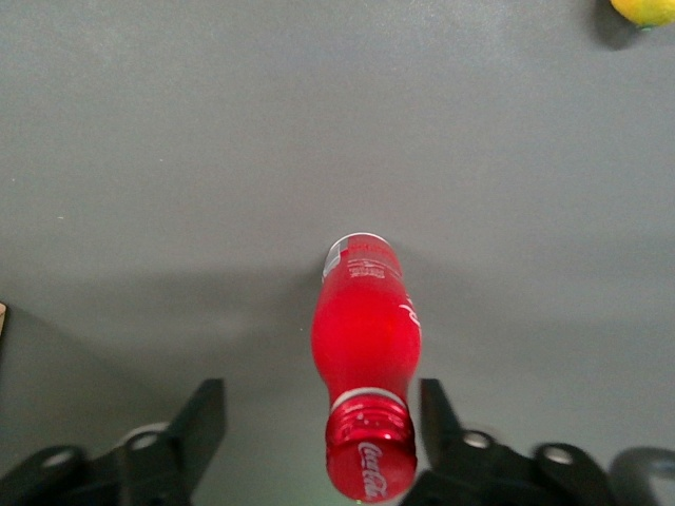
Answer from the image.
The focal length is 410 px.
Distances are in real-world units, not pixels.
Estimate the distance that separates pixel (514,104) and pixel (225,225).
approx 21.0cm
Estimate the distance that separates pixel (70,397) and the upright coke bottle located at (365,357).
approx 29.4cm
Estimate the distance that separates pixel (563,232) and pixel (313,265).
approx 17.9cm
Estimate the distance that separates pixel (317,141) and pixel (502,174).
approx 12.7cm
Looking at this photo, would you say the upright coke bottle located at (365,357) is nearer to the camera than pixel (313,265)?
Yes
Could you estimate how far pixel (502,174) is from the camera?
It's 27.6cm away.
